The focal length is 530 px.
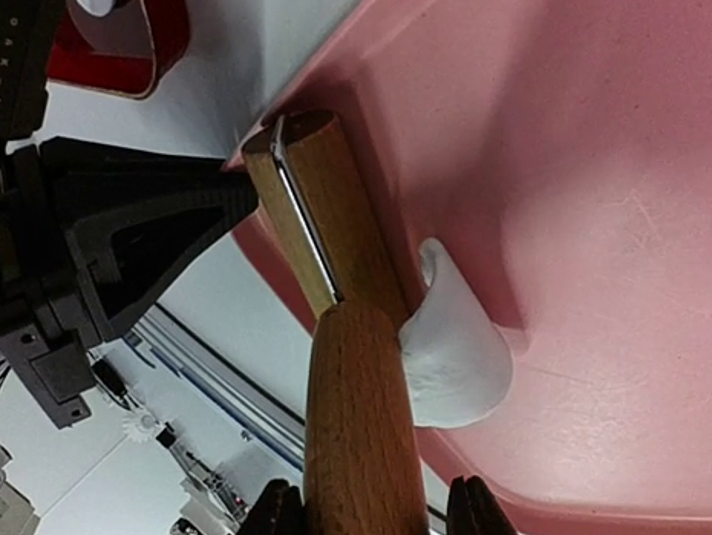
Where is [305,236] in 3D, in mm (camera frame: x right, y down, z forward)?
(-14, -8, 144)

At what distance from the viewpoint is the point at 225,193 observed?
0.19m

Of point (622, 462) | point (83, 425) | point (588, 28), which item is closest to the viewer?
point (588, 28)

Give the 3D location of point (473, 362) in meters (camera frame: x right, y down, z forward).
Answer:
(0.034, 0.028, 0.150)

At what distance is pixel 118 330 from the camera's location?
181 mm

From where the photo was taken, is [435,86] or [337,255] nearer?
[435,86]

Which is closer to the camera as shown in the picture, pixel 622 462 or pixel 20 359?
pixel 20 359

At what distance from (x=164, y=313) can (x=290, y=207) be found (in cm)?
31.5

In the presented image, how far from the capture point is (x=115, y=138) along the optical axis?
27.2cm

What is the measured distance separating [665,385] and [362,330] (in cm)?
9.0

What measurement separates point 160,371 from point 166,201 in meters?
0.43

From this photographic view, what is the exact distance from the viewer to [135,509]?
1.66 metres

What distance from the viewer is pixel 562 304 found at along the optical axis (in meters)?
0.14

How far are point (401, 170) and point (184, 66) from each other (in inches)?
4.02

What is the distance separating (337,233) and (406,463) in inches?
2.69

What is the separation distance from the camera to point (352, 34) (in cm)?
12.8

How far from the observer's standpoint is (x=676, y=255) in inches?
4.25

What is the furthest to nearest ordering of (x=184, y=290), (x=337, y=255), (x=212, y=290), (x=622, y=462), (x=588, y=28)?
1. (x=184, y=290)
2. (x=212, y=290)
3. (x=622, y=462)
4. (x=337, y=255)
5. (x=588, y=28)

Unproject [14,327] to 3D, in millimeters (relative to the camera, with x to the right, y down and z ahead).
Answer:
(-90, 17, 120)

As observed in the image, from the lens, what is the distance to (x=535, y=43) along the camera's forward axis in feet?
0.33

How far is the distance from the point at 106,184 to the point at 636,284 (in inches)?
6.25

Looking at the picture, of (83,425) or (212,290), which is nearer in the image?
(212,290)

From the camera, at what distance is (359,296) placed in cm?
15.2
